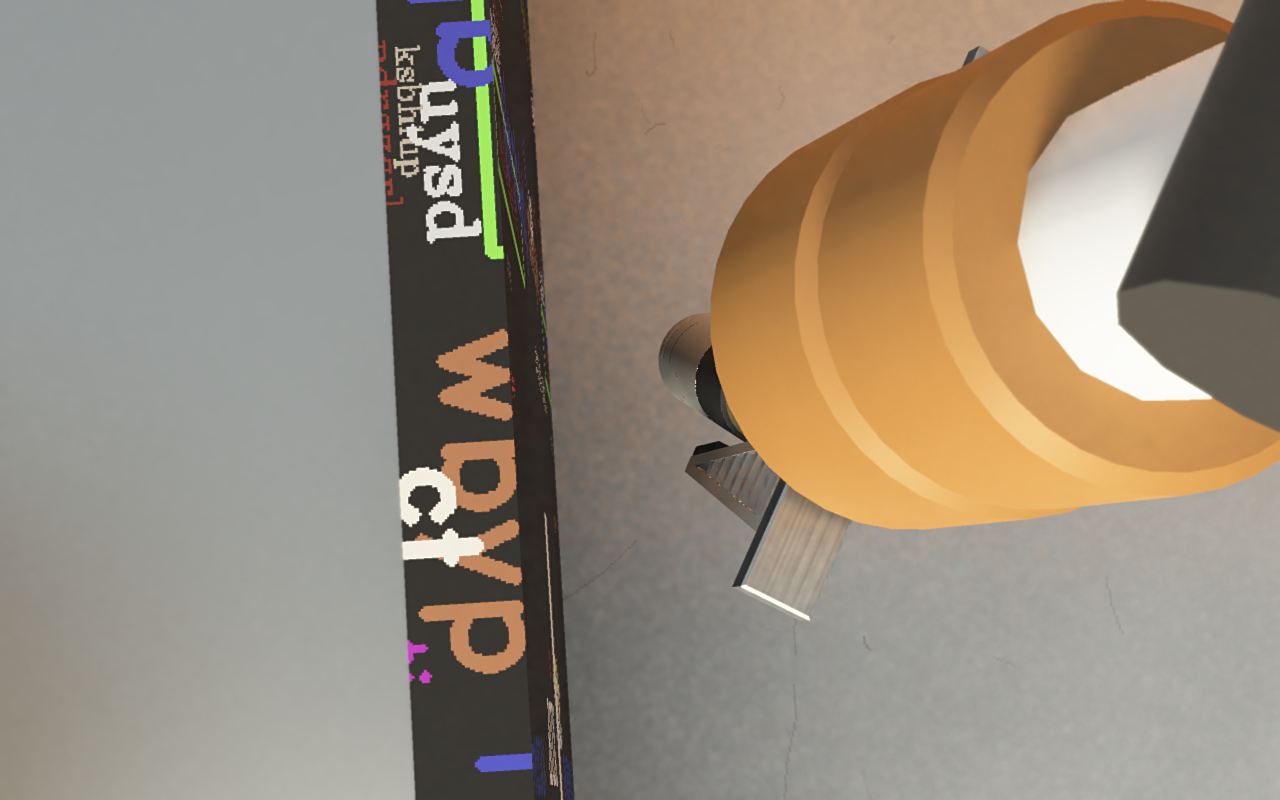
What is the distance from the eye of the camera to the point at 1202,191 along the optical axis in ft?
0.862

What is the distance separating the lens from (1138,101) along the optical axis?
316 mm

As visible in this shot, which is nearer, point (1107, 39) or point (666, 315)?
point (1107, 39)

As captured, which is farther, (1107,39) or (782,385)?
(782,385)

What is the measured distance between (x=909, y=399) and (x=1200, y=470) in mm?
42

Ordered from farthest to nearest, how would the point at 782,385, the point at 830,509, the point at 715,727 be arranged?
1. the point at 715,727
2. the point at 830,509
3. the point at 782,385

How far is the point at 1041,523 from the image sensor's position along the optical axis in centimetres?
69.8

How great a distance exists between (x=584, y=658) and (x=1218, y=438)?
368 millimetres

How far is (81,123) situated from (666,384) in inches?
45.10

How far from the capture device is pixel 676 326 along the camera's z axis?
0.558 m

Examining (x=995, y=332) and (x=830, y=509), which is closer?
(x=995, y=332)

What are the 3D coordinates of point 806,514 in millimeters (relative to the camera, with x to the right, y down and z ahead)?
(28, 20, 433)

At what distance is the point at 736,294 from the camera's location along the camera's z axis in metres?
0.413

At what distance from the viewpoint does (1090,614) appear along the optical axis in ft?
2.278

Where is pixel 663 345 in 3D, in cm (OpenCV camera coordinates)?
(0.5, -1.2, 55.8)

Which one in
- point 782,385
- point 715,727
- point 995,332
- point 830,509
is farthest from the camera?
point 715,727

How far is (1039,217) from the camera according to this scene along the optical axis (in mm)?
332

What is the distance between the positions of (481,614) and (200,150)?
1.240m

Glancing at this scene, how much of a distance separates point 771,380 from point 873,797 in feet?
1.011

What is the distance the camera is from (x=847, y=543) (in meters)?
0.697

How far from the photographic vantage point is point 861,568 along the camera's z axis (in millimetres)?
696

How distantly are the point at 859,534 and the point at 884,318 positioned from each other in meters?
0.349

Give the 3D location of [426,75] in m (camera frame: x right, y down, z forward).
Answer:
(-0.038, -0.057, 0.445)
